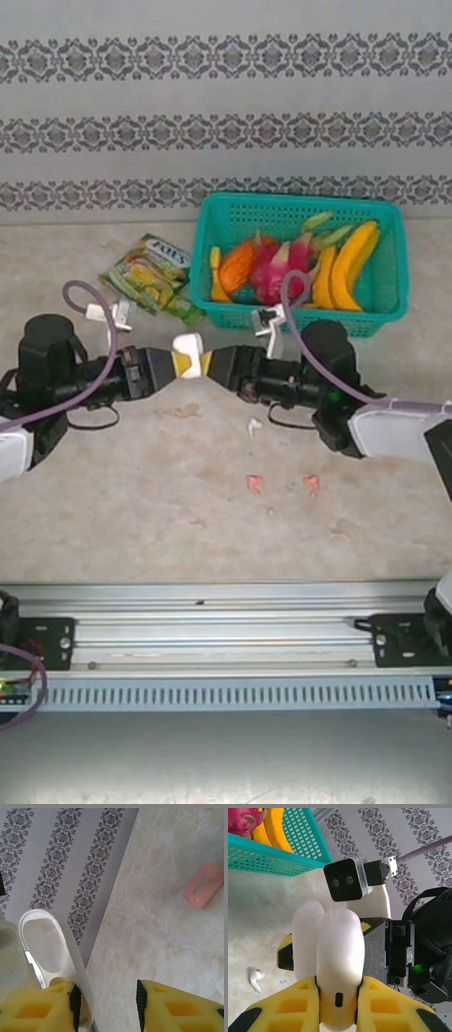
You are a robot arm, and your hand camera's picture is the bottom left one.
<question>Would the pink case near (204, 884) make it through a 1.8 cm-wide passage? True or false?</question>
<answer>false</answer>
<question>How long is the pink case near (204, 884)? Answer in cm.</question>
<answer>5.9 cm</answer>
